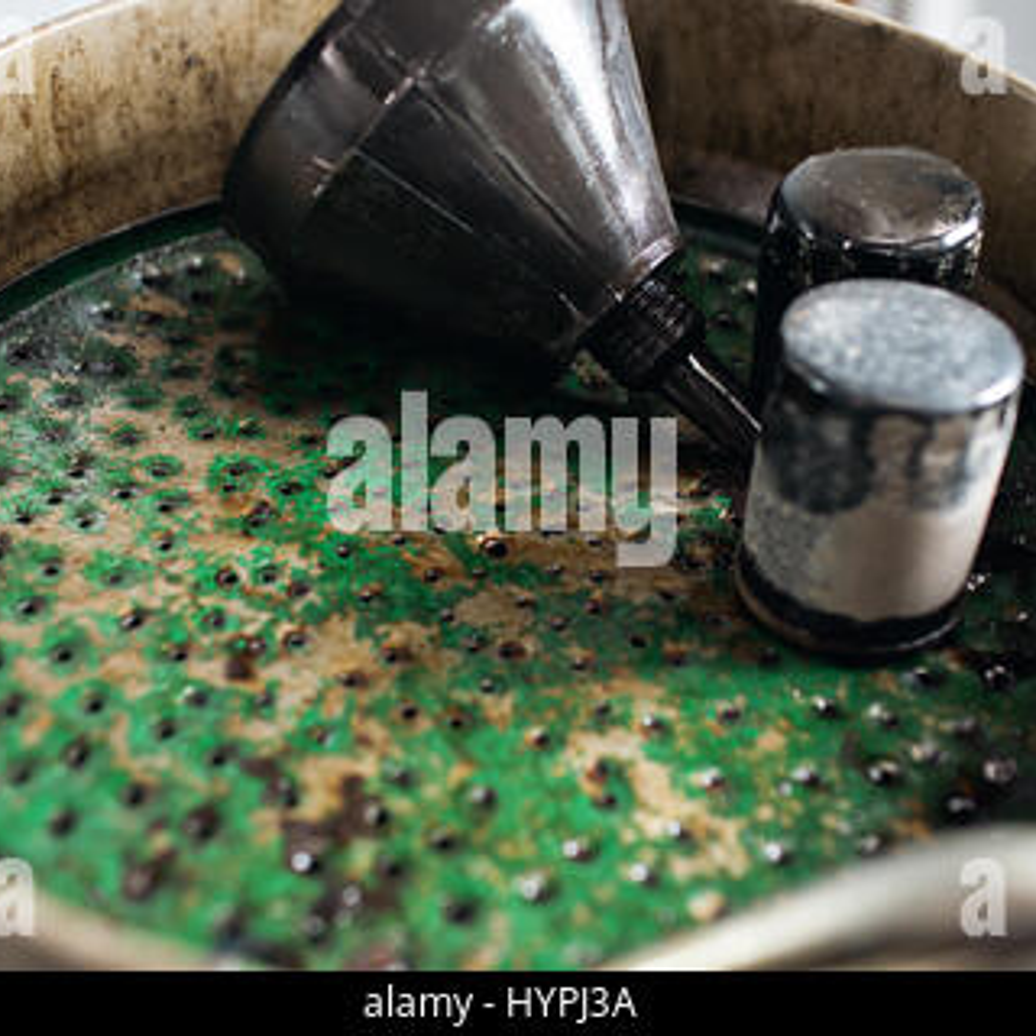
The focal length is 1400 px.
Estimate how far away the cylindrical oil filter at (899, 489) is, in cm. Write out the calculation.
Edge pixels: (920, 283), (838, 653)
True span ≈ 15.7 cm
Apparent span = √((920 - 838)² + (653 - 283)²) = 379 px
Depth = focal length · true span / apparent span = 1400 · 15.7 / 379 = 58.0 cm
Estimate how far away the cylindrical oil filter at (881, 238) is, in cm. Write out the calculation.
Edge pixels: (754, 327), (982, 197)
True span ≈ 12.6 cm
Apparent span = √((982 - 754)² + (327 - 197)²) = 262 px
Depth = focal length · true span / apparent span = 1400 · 12.6 / 262 = 67.3 cm
